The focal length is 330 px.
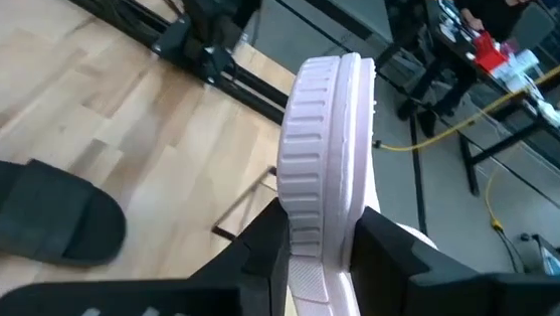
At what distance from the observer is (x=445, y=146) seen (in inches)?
125.23

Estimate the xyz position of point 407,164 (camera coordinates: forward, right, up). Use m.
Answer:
(2.654, 1.054, -0.053)

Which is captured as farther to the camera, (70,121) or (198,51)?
(198,51)

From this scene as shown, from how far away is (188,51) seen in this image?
59.8 centimetres

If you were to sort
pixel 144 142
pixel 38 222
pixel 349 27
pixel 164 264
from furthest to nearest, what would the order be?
pixel 349 27 > pixel 144 142 > pixel 164 264 > pixel 38 222

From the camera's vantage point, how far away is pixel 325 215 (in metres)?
0.093

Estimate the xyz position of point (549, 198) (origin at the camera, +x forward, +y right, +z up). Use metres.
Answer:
(3.830, 3.288, -0.497)

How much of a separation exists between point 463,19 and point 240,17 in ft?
8.312

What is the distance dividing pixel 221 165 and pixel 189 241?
144 millimetres

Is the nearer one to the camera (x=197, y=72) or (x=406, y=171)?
(x=197, y=72)

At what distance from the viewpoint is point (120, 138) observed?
486 millimetres

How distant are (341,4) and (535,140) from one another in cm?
437.4

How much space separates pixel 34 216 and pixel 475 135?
4.006 meters

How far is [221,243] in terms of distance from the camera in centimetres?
48.5

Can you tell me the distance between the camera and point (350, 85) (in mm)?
96

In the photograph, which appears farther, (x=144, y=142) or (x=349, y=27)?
(x=349, y=27)

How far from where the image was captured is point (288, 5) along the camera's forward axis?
297.1cm

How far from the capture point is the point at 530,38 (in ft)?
10.170

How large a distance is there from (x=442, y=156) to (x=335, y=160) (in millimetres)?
3325

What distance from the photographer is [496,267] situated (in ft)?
8.299

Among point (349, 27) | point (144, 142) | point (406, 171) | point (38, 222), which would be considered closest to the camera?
point (38, 222)

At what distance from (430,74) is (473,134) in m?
1.068

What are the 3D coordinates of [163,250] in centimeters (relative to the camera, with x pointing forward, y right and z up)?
(43.7, -15.4, -12.2)
